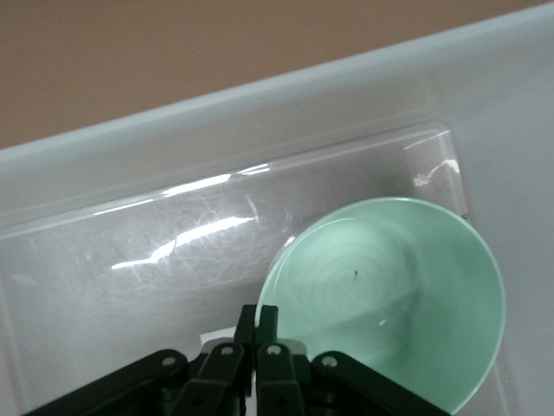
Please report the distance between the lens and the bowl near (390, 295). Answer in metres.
Around 0.191 metres.

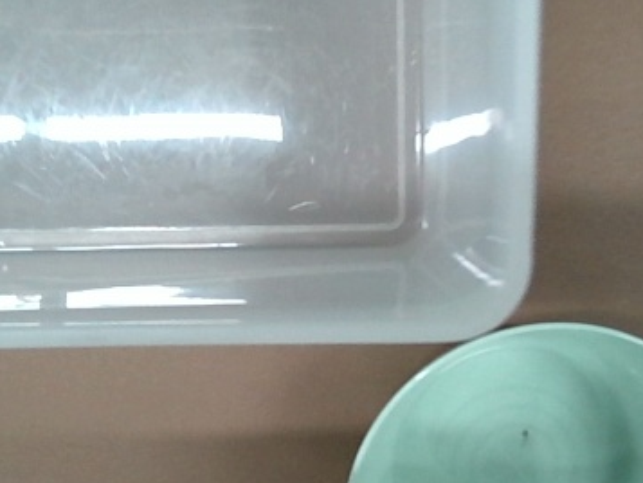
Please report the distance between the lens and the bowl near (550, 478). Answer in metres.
Around 0.234 metres.

